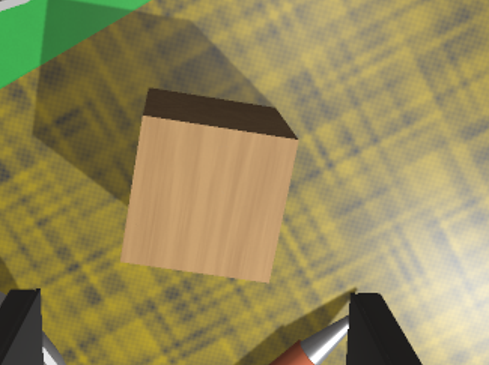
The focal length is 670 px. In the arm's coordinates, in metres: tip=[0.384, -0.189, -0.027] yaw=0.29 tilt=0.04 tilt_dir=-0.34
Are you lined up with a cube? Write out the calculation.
Cube: pixel (208, 187)
Going straight down, the gripper lands at: (188, 217)
Error right in the image ~ 0.006 m
Error up in the image ~ 0.010 m
Image right, in the arm's axes = (cos(yaw), sin(yaw)) = (cos(0.29), sin(0.29)) = (0.958, 0.286)
Image up, in the arm's axes = (-sin(yaw), cos(yaw)) = (-0.286, 0.958)
Move = error right * image right + error up * image up = 0.006 * (0.958, 0.286) + 0.010 * (-0.286, 0.958) = (0.003, 0.011) m
Goal = tip + move = (0.384, -0.189) + (0.003, 0.011) = (0.387, -0.178) m
Distance to move = sqrt(0.003**2 + 0.011**2) = 0.011 m
Lined up (within 0.02 m)? 0.011 < 0.02, so yes
